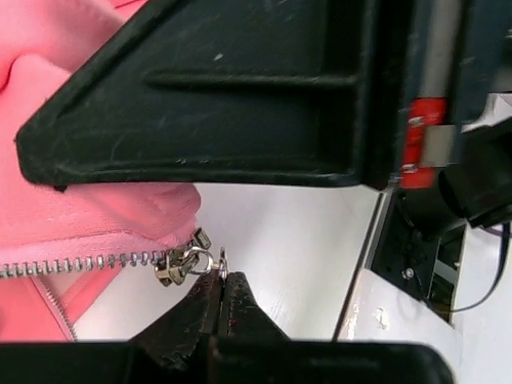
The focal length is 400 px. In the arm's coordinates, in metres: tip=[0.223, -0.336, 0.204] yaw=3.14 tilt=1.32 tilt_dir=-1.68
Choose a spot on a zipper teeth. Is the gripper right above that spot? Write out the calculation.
Zipper teeth: pixel (47, 266)
Going straight down, the gripper lands at: (143, 347)
Gap right in the picture ≈ -0.057 m
Gap up in the picture ≈ -0.014 m, ignoring height (the point only appears above the landing spot because of the viewpoint)
Picture right, in the arm's axes = (cos(yaw), sin(yaw)) = (cos(3.14), sin(3.14)) = (-1.000, 0.002)
Picture up, in the arm's axes = (-sin(yaw), cos(yaw)) = (-0.002, -1.000)
Move = gap right * picture right + gap up * picture up = -0.057 * (-1.000, 0.002) + (-0.014) * (-0.002, -1.000) = (0.057, 0.014) m
Target = tip + move = (0.223, -0.336) + (0.057, 0.014) = (0.280, -0.322) m
Length of the move = sqrt(0.057^2 + 0.014^2) = 0.059 m
Lined up (within 0.02 m)? 0.059 >= 0.02, so no
